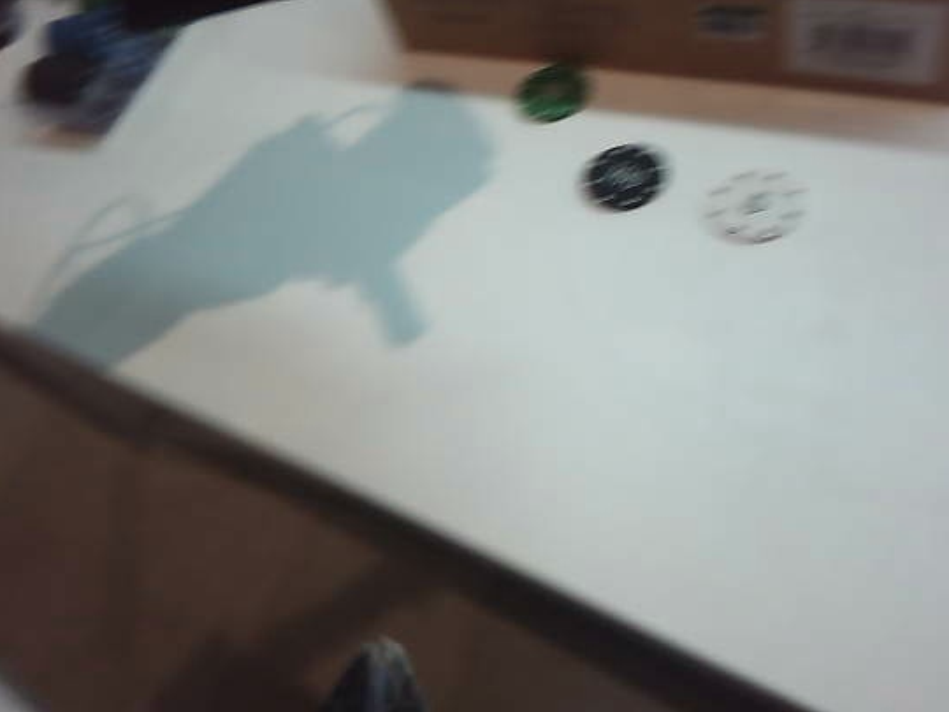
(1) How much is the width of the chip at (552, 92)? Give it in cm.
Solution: 3.7
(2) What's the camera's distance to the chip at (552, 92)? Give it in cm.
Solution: 41.4
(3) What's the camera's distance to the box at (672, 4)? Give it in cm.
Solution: 36.1
